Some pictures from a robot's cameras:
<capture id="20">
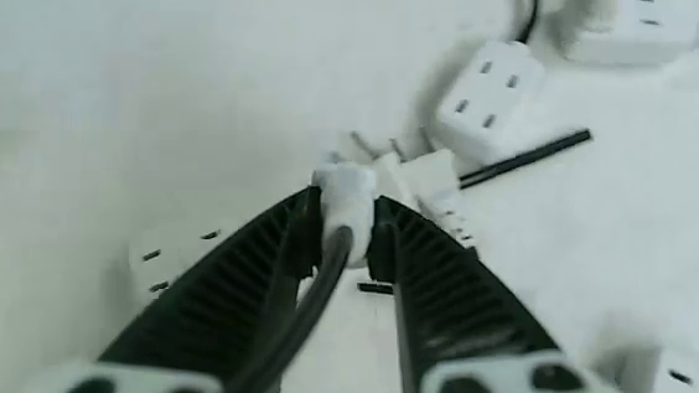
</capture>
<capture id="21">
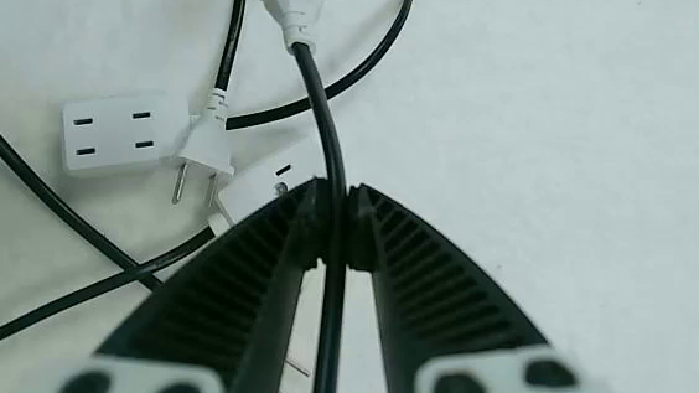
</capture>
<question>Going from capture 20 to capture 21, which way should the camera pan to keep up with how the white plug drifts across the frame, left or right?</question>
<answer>left</answer>
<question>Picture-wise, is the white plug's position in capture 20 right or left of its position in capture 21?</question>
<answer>right</answer>
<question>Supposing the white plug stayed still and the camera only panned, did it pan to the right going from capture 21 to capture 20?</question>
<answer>no</answer>
